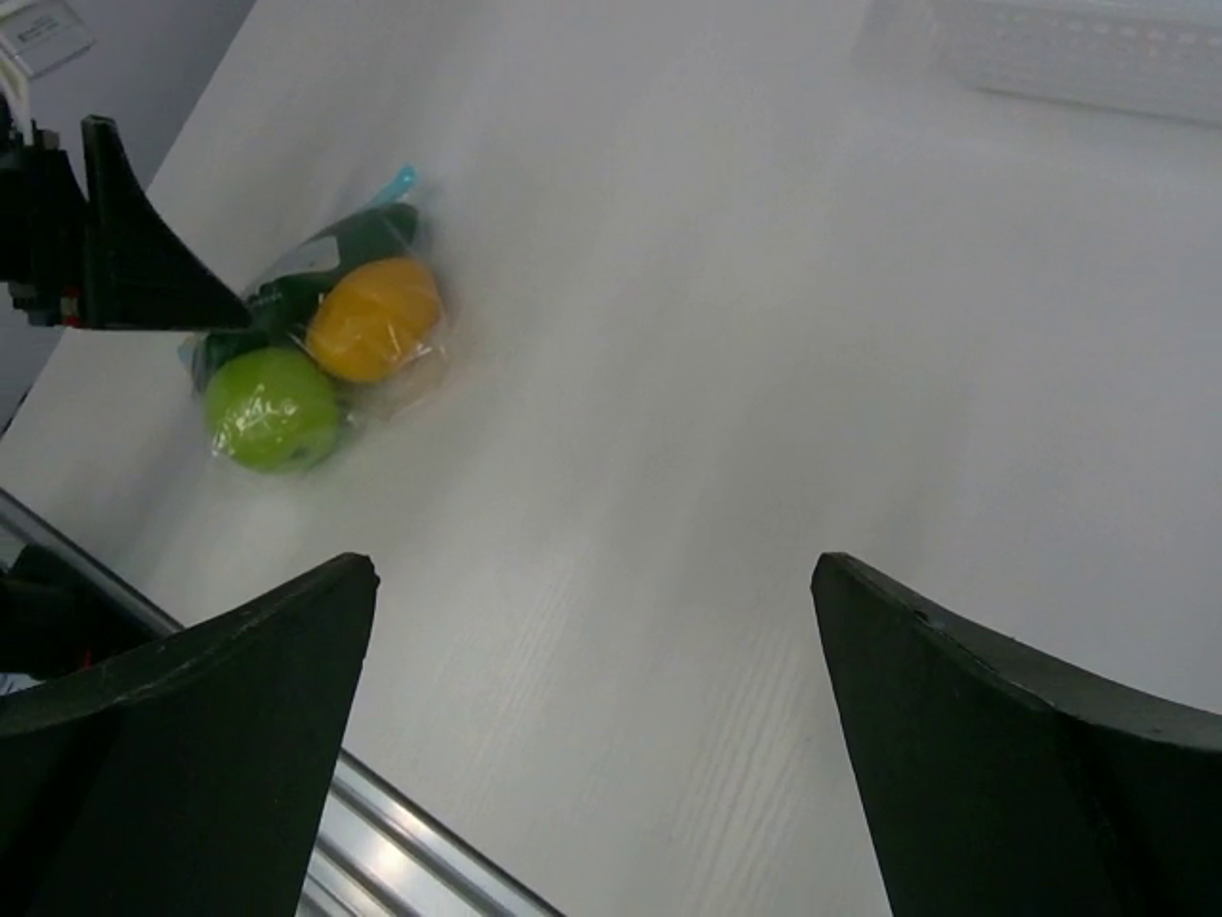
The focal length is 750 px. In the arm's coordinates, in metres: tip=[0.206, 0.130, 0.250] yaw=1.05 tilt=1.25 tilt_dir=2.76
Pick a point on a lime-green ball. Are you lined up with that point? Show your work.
Lime-green ball: pixel (273, 411)
Going straight down, the gripper lands at: (782, 669)
Gap right in the image ≈ -0.288 m
Gap up in the image ≈ 0.156 m
Image right, in the arm's axes = (cos(yaw), sin(yaw)) = (cos(1.05), sin(1.05)) = (0.498, 0.867)
Image up, in the arm's axes = (-sin(yaw), cos(yaw)) = (-0.867, 0.498)
Move = gap right × image right + gap up × image up = -0.288 × (0.498, 0.867) + 0.156 × (-0.867, 0.498) = (-0.279, -0.172) m
New position = tip + move = (0.206, 0.130) + (-0.279, -0.172) = (-0.073, -0.042) m
Length of the move = √((-0.279)² + (-0.172)²) = 0.328 m
Lined up (within 0.02 m)? 0.328 ≥ 0.02, so no
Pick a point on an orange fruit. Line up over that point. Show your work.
Orange fruit: pixel (371, 323)
Going straight down, the gripper lands at: (782, 669)
Gap right in the image ≈ -0.230 m
Gap up in the image ≈ 0.209 m
Image right, in the arm's axes = (cos(yaw), sin(yaw)) = (cos(1.05), sin(1.05)) = (0.498, 0.867)
Image up, in the arm's axes = (-sin(yaw), cos(yaw)) = (-0.867, 0.498)
Move = gap right × image right + gap up × image up = -0.230 × (0.498, 0.867) + 0.209 × (-0.867, 0.498) = (-0.296, -0.095) m
New position = tip + move = (0.206, 0.130) + (-0.296, -0.095) = (-0.090, 0.035) m
Length of the move = √((-0.296)² + (-0.095)²) = 0.311 m
Already lined up (within 0.02 m)? 0.311 ≥ 0.02, so no
